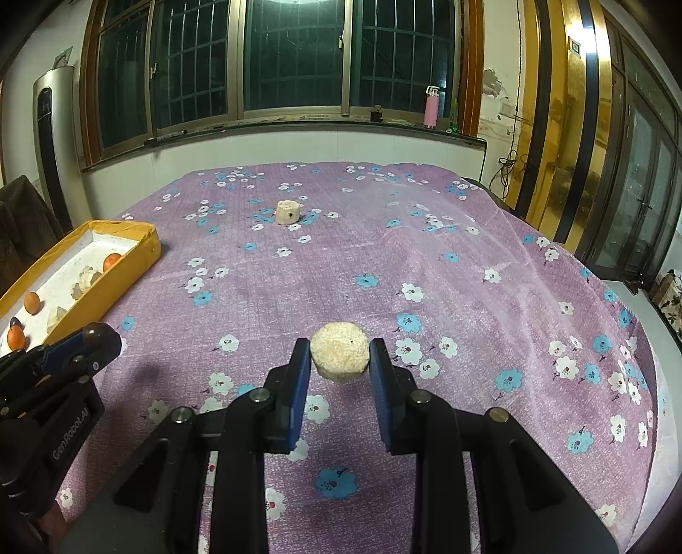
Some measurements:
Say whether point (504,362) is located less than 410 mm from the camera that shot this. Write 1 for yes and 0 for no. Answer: 1
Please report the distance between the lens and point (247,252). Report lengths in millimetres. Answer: 299
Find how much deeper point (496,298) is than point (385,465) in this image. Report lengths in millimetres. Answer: 112
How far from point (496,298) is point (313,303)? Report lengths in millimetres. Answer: 183
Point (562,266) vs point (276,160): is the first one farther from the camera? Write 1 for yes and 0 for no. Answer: 0
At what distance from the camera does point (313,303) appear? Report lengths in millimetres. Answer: 229
